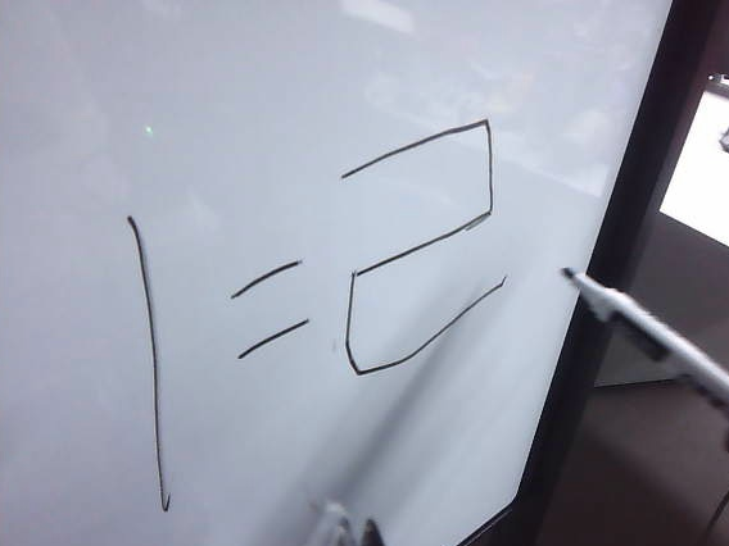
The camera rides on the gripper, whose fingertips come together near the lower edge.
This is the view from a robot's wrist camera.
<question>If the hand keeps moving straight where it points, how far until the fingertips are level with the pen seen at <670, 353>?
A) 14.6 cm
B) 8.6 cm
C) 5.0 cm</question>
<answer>A) 14.6 cm</answer>
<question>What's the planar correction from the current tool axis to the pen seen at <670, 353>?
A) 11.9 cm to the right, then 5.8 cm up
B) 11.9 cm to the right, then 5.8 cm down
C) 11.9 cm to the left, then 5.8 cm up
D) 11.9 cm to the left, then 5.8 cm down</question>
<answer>B) 11.9 cm to the right, then 5.8 cm down</answer>
